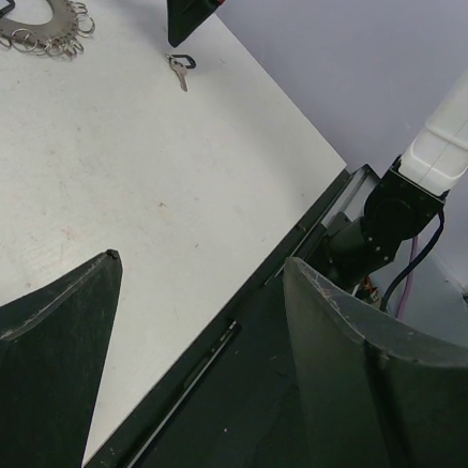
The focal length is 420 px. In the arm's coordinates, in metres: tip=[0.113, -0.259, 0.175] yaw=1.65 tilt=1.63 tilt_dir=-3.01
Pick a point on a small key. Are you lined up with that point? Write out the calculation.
Small key: at (179, 69)
Going straight down, the gripper lands at: (40, 396)
Error right in the picture: about 0.047 m
Error up in the picture: about 0.424 m
Picture right, in the arm's axes = (cos(yaw), sin(yaw)) = (cos(1.65), sin(1.65)) = (-0.079, 0.997)
Picture up, in the arm's axes = (-sin(yaw), cos(yaw)) = (-0.997, -0.079)
Move = error right * picture right + error up * picture up = 0.047 * (-0.079, 0.997) + 0.424 * (-0.997, -0.079) = (-0.426, 0.013) m
Target = tip + move = (0.113, -0.259) + (-0.426, 0.013) = (-0.313, -0.246) m
Length of the move = sqrt((-0.426)^2 + 0.013^2) = 0.426 m
Lined up (within 0.02 m)? 0.426 >= 0.02, so no
